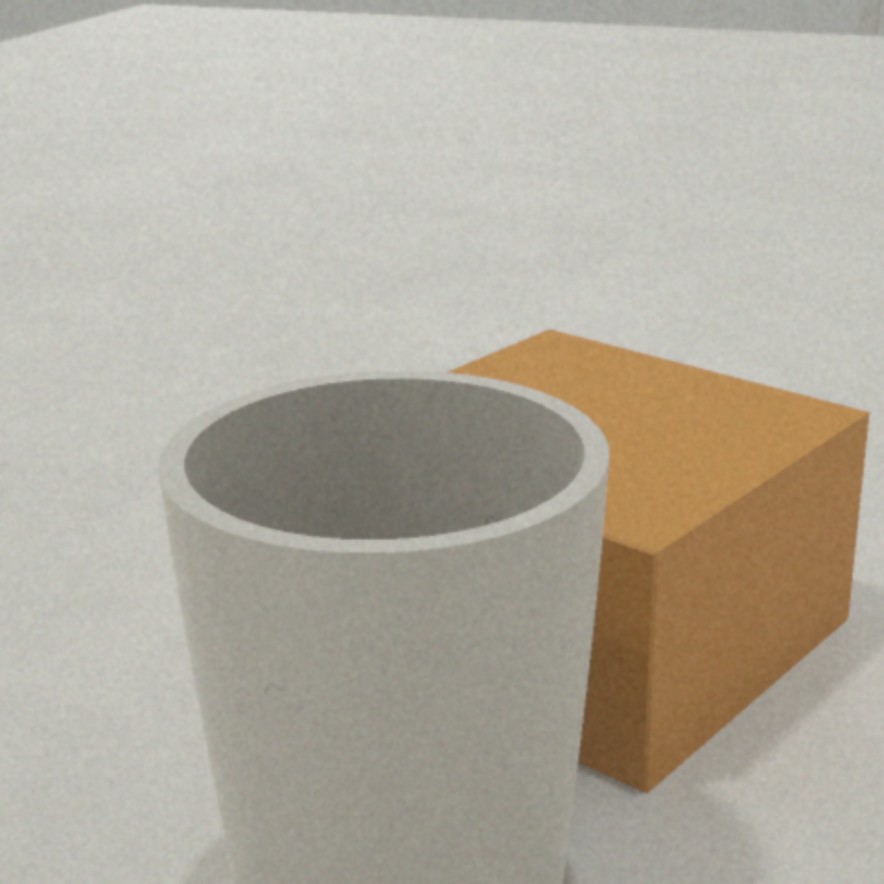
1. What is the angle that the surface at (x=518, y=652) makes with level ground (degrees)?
86
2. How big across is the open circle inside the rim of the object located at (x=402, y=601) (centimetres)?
5
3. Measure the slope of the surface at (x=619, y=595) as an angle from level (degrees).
90
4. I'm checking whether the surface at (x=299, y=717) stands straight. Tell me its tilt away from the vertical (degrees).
4
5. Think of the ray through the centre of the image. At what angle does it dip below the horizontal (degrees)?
23
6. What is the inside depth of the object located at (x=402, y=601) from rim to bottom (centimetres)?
6
